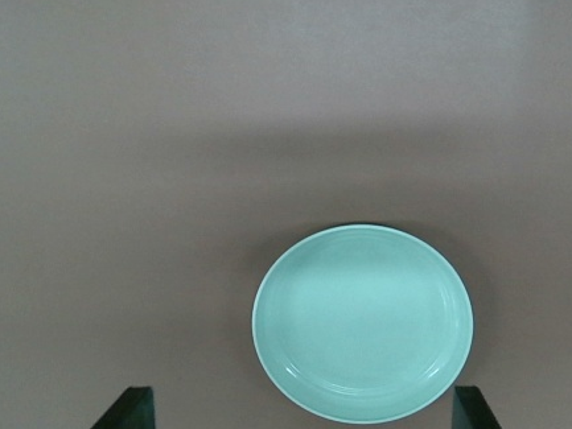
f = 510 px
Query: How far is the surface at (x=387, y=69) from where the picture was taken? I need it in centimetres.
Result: 42 cm
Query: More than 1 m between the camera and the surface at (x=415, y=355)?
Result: nope
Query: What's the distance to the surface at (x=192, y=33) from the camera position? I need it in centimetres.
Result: 43 cm
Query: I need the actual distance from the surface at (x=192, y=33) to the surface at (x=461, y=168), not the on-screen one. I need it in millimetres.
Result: 253 mm
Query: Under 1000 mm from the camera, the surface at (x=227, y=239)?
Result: yep
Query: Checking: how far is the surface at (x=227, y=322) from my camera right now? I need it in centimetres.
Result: 50 cm
